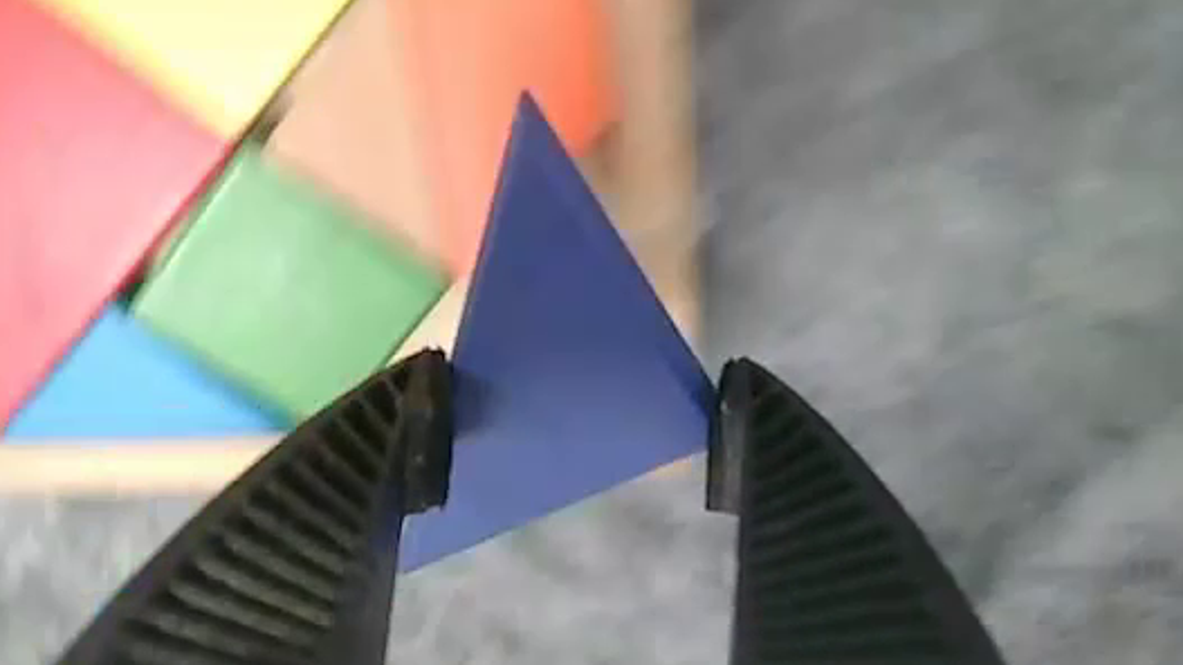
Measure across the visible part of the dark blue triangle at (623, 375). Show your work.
Actual size ~ 3.2 cm
Endpoints: (458, 331), (713, 400)
Size in pixels = sqrt((713 - 458)**2 + (400 - 331)**2) = 264 px
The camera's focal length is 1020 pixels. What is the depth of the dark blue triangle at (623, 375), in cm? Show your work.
Distance from the camera = focal length * actual size / size in pixels = 1020 * 3.2 / 264 = 12.4 cm
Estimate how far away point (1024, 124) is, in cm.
14.9
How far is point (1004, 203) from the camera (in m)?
0.15
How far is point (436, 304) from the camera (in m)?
0.15
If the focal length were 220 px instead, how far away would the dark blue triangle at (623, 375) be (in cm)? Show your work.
Distance from the camera = focal length * actual size / size in pixels = 220 * 3.2 / 264 = 2.7 cm
